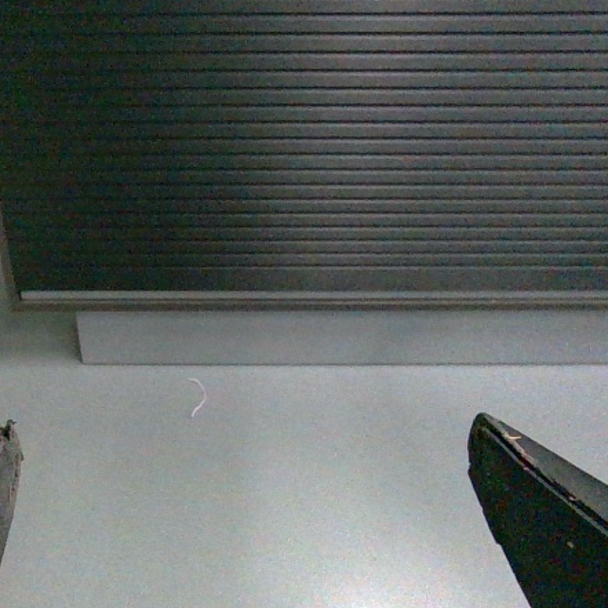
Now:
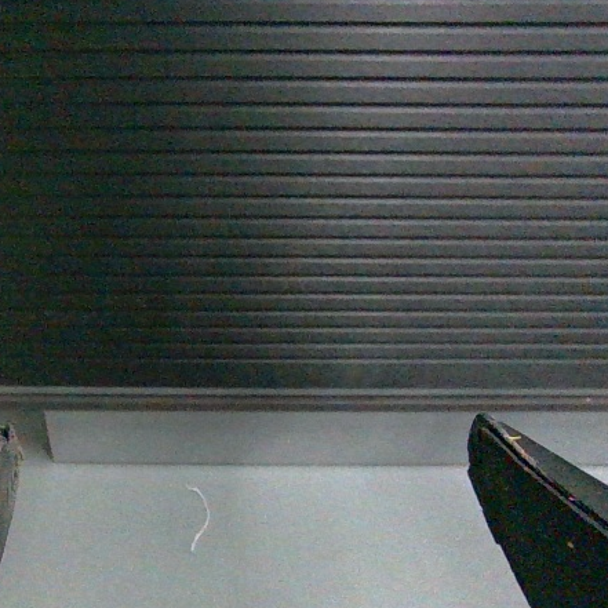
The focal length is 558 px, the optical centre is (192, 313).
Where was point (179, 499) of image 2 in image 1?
[190, 387]
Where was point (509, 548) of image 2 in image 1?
on the gripper
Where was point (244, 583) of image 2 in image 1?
[242, 441]
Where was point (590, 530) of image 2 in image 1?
on the gripper
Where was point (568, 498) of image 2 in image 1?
on the gripper
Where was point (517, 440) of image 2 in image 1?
on the gripper
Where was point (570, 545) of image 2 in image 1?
on the gripper
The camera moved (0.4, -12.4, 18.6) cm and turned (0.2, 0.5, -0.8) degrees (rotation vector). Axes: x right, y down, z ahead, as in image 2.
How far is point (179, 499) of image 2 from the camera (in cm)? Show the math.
In image 1: (190, 387)
Lens distortion: small
Corrected for the turn = (190, 387) rotated by (-0.2, -0.5, 0.8) degrees = (184, 389)
Disparity in y = 389 − 499 = -110 px
Pixels from centre = 389 − 313 = 76 px
Depth = (focal length × move down − pixels from centre × move ahead) ÷ disparity = (558 × (-12.4) − 76 × 18.6) ÷ (-110) = (-6919.2 − 1413.6) ÷ (-110) = -8332.8 ÷ (-110) = 75.8 cm
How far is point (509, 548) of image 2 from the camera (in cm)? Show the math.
In image 1: it moves with the camera, so can't triangulate
Depth ≈ 8.9 cm
